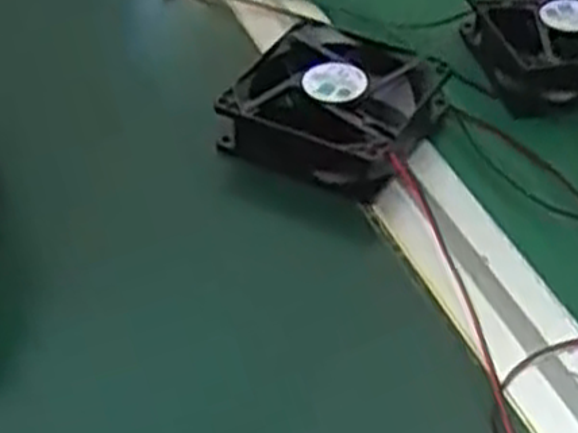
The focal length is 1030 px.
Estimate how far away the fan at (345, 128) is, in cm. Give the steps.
Edge pixels: (245, 72), (426, 137)
True size ≈ 8.7 cm
Apparent size = √((426 − 245)² + (137 − 72)²) = 192 px
Distance from the camera = focal length × true size ÷ apparent size = 1030 × 8.7 ÷ 192 = 46.7 cm
